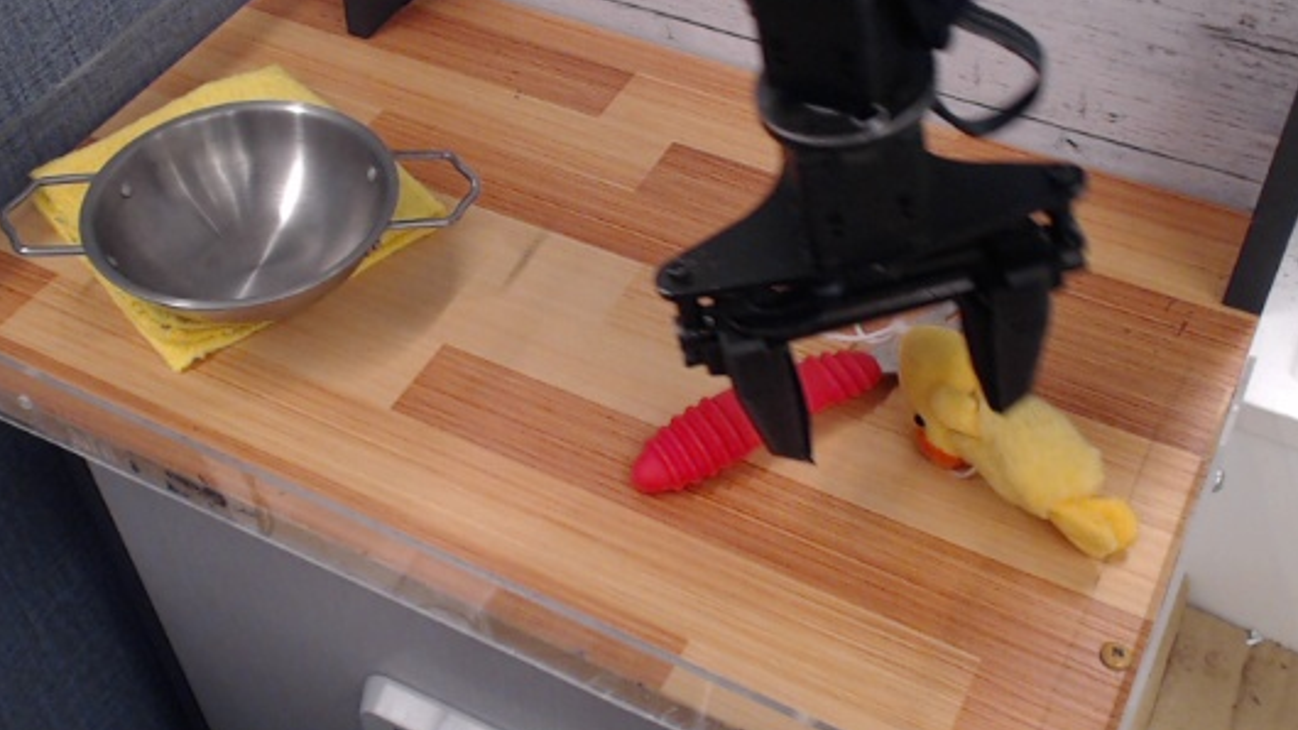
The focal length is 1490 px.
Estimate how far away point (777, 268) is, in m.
0.351
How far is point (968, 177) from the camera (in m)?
0.358
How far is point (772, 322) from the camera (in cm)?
36.4
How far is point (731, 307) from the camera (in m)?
0.360
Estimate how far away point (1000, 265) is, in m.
0.358
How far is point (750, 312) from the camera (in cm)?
36.1
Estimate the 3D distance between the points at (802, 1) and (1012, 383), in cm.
13.0
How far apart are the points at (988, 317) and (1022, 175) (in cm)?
3.7
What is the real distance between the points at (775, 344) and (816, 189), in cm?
4.6
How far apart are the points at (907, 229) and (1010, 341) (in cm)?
4.8
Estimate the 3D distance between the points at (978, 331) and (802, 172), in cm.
9.0
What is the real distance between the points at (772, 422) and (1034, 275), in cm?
7.5
